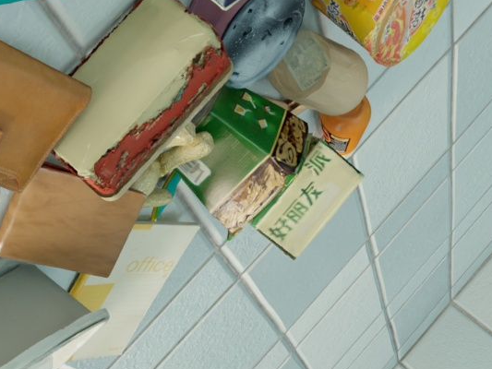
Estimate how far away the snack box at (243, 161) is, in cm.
85.6
